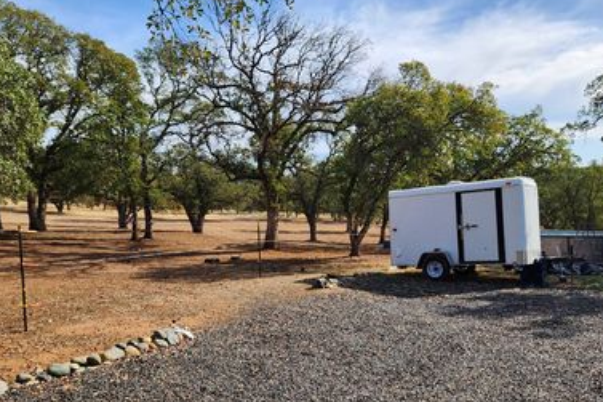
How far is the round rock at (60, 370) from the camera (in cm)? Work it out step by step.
Edge pixels: (46, 371), (71, 369)
Real span ≈ 27.9 cm
Span in pixels = √((71 − 46)² + (371 − 369)²) = 25 px
Focal length ≈ 520 px
Distance from the camera = focal length × real span / span in pixels = 520 × 27.9 / 25 = 580.3 cm
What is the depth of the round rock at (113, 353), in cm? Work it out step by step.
Edge pixels: (102, 353), (125, 353)
Real span ≈ 29.1 cm
Span in pixels = 125 − 102 = 23 px
Distance from the camera = focal length × real span / span in pixels = 520 × 29.1 / 23 = 657.9 cm
